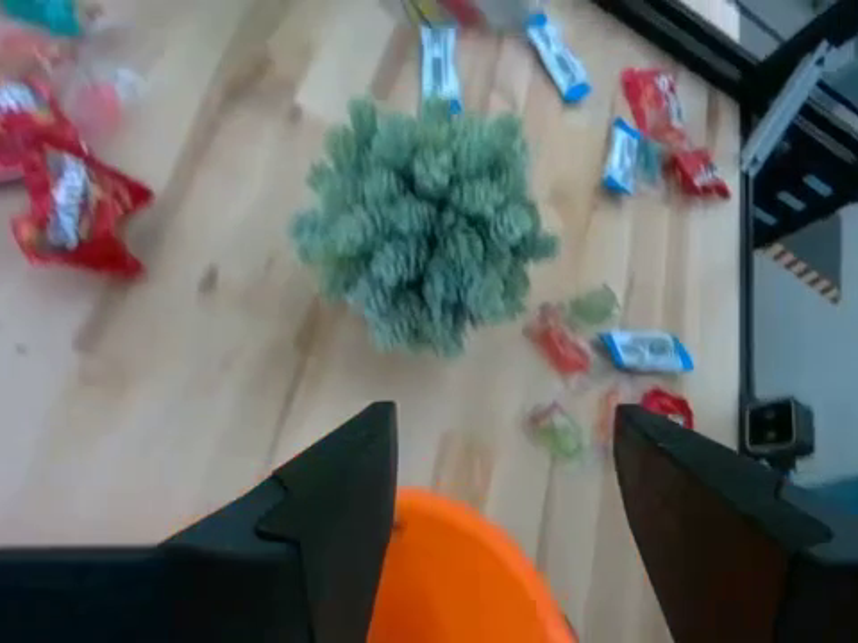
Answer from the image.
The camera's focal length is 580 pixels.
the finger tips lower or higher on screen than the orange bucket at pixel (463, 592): higher
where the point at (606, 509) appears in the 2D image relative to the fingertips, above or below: below
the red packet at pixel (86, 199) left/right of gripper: left
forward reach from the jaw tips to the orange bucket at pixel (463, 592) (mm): 113
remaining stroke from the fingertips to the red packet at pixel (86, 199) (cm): 22
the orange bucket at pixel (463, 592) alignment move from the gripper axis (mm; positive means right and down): (-7, 151)
